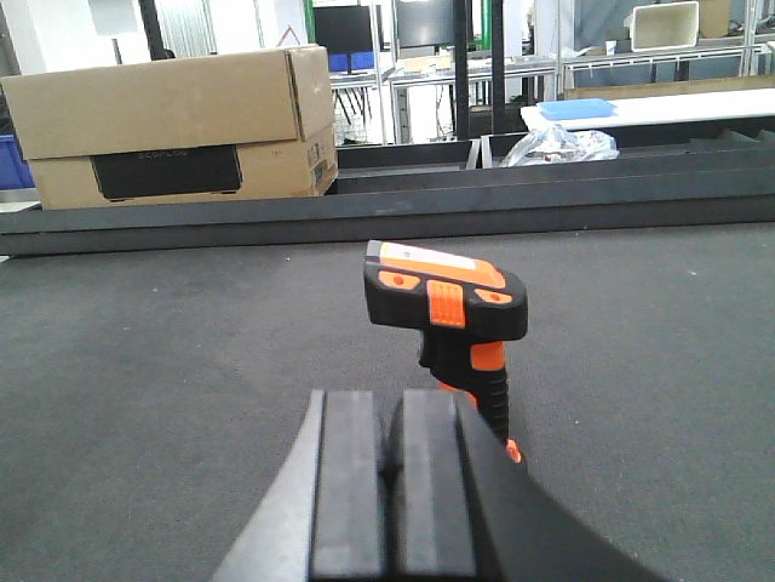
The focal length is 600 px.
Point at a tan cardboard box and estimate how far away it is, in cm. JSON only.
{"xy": [230, 126], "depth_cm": 96.7}
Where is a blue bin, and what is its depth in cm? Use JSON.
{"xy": [15, 172], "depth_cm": 177.0}
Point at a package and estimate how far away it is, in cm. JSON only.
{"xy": [552, 144], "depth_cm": 165.3}
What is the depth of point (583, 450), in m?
0.46
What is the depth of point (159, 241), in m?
1.03
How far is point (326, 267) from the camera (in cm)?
87.9
